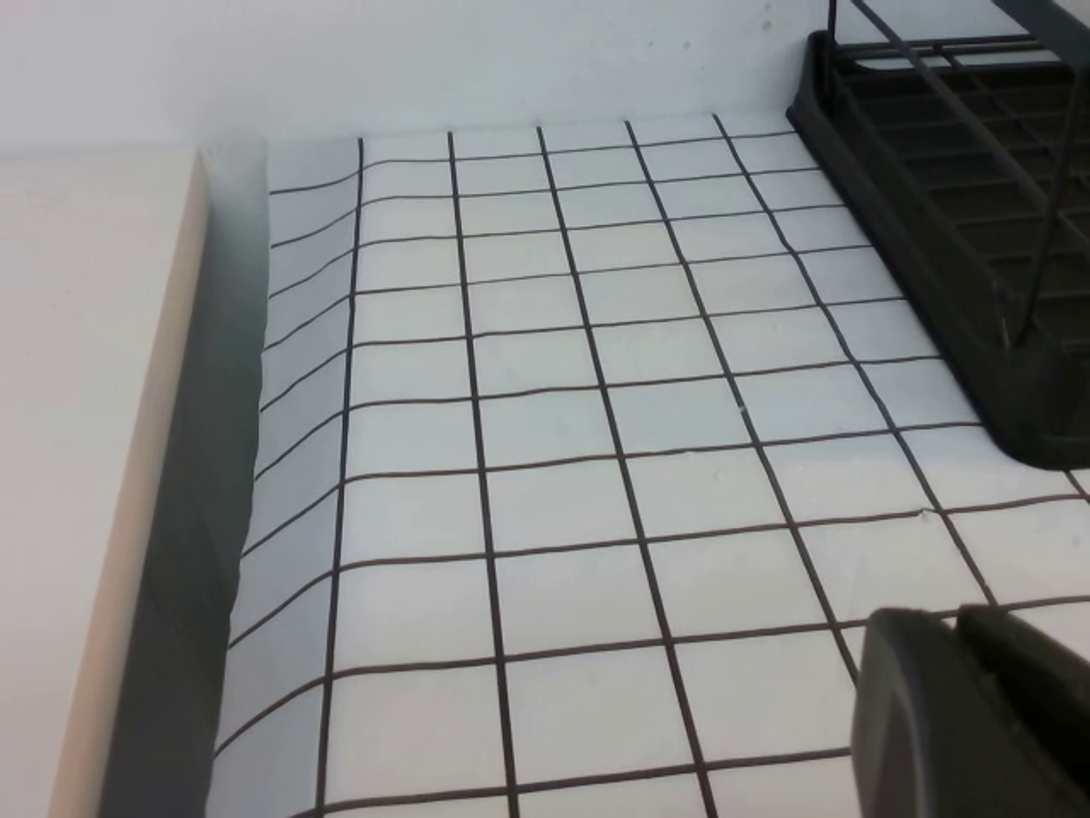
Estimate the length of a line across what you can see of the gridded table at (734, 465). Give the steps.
Real size ≈ 29.4 cm
Endpoints: (258, 467), (1017, 464)
Size in pixels = √((1017 − 258)² + (467 − 464)²) = 759 px
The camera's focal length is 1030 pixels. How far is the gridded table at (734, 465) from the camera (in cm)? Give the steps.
Depth = focal length × real size / size in pixels = 1030 × 29.4 / 759 = 39.9 cm
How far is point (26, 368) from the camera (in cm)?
43.7
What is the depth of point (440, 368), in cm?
43.9
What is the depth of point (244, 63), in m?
0.551
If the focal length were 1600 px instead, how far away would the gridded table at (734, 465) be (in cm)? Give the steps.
Depth = focal length × real size / size in pixels = 1600 × 29.4 / 759 = 62.0 cm
